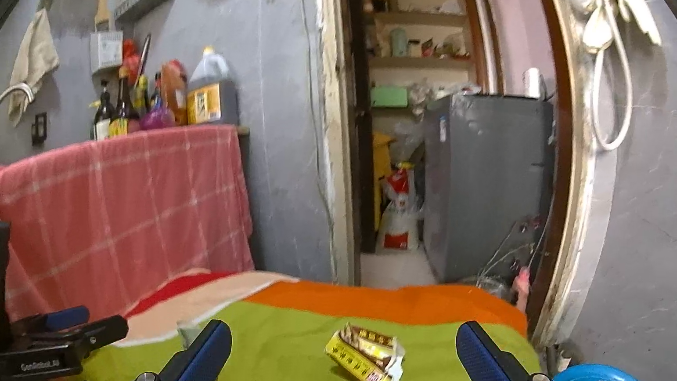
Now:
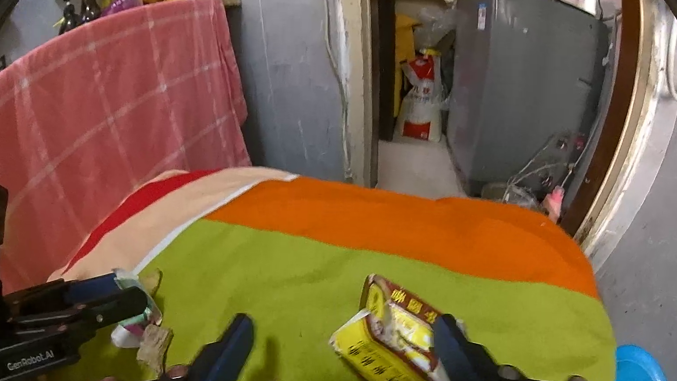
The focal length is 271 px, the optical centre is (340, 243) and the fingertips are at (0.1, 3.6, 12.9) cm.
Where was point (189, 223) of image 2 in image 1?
[228, 302]
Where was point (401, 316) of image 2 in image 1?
[365, 343]
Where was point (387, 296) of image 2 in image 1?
[356, 331]
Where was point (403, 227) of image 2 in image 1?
[370, 304]
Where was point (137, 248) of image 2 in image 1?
[188, 314]
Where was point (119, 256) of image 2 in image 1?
[172, 317]
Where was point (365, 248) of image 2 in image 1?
[345, 315]
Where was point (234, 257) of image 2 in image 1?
[263, 323]
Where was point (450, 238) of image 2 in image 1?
[400, 307]
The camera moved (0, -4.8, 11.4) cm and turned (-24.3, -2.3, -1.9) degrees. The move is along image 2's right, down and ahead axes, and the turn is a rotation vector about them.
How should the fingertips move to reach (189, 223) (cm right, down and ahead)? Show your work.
In image 1: (228, 302)
Lens distortion: too large to triangulate
Depth by eye ≈ 19.7 cm
Right of the camera ≈ -12.4 cm
Down from the camera ≈ -1.7 cm
From the fingertips = (right, down, depth) − fingertips = (-12.4, -1.7, 19.7) − (0.1, 3.6, 12.9) = (-12.5, -5.3, 6.8) cm
Between the fingers? no
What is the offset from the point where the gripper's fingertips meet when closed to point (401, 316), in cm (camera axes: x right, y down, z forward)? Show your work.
In image 1: (365, 343)
Lens distortion: small
With the camera's turn undone = (365, 343) rotated by (24.3, 2.3, 1.9) degrees = (373, 225)
Shift in y = 225 − 316 = -91 px
Pixels from centre = 225 − 243 = -18 px
Depth = (focal length × move down − pixels from centre × move ahead) ÷ shift = (271 × (-4.8) − (-18) × 11.4) ÷ (-91) = (-1300.8 − (-205.2)) ÷ (-91) = -1095.6 ÷ (-91) = 12.0 cm
Right of the camera ≈ 2.9 cm
Down from the camera ≈ 3.4 cm
From the fingertips = (right, down, depth) − fingertips = (2.9, 3.4, 12.0) − (0.1, 3.6, 12.9) = (2.8, -0.2, -0.9) cm
Between the fingers? maybe
